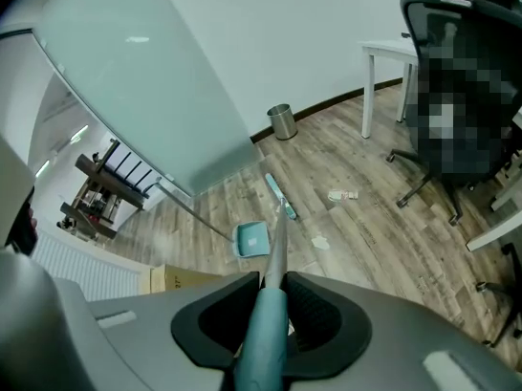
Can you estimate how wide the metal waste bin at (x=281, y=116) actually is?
The metal waste bin at (x=281, y=116) has a width of 0.22 meters.
